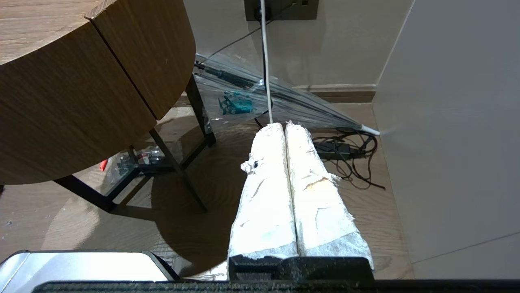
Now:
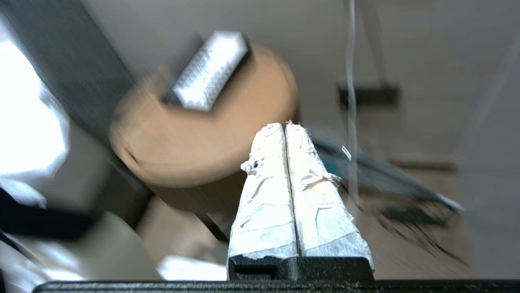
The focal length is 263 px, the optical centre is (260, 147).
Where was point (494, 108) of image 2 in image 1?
[417, 13]
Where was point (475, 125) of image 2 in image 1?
[394, 40]
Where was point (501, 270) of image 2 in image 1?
[419, 188]
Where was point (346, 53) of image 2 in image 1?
out of view
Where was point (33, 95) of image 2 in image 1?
out of view
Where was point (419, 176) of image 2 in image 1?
[339, 106]
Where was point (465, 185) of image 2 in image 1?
[382, 111]
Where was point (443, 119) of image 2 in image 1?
[364, 33]
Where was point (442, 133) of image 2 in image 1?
[362, 52]
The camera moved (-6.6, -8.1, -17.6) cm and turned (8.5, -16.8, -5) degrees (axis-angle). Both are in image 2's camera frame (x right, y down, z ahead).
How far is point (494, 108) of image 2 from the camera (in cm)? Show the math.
Match in image 1: (417, 13)
Lens distortion: small
Corrected for the turn = (417, 13) rotated by (-8.5, 16.8, 5) degrees = (544, 51)
Shift in y = 51 − 108 = -57 px
Pixels from centre = 51 − 147 = -96 px
Depth = (focal length × move down − pixels from centre × move ahead) / shift = (263 × (-8.1) − (-96) × (-17.6)) / (-57) = (-2130.3 − 1689.6) / (-57) = -3819.9 / (-57) = 67.0 cm
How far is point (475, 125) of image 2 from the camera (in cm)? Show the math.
Match in image 1: (394, 40)
Lens distortion: small
Corrected for the turn = (394, 40) rotated by (-8.5, 16.8, 5) degrees = (511, 82)
Shift in y = 82 − 125 = -43 px
Pixels from centre = 82 − 147 = -65 px
Depth = (focal length × move down − pixels from centre × move ahead) / shift = (263 × (-8.1) − (-65) × (-17.6)) / (-43) = (-2130.3 − 1144) / (-43) = -3274.3 / (-43) = 76.1 cm
